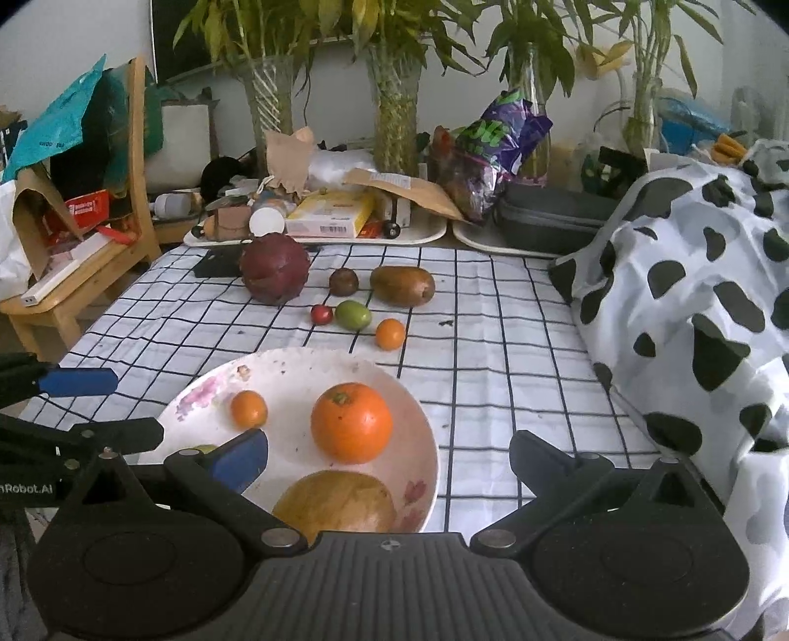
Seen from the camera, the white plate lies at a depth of 28.5 centimeters.
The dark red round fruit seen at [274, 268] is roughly 7.7 centimeters across.
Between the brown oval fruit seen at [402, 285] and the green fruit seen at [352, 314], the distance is 5.9 centimeters.
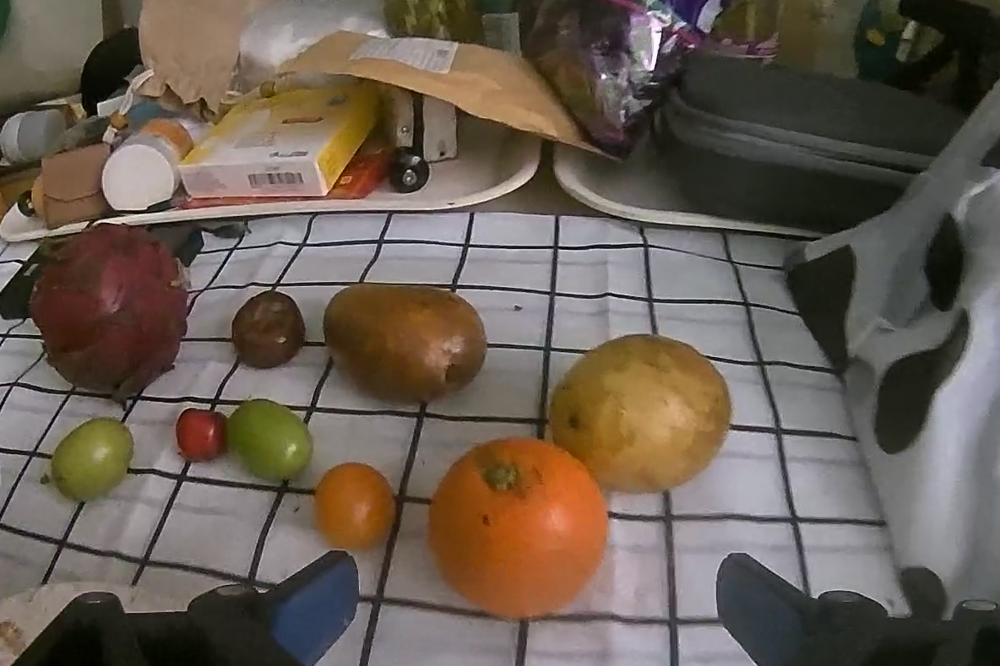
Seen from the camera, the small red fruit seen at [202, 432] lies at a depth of 21.7 centimeters.
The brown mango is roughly 4.6 centimeters across.
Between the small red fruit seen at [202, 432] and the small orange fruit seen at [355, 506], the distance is 7.8 centimeters.
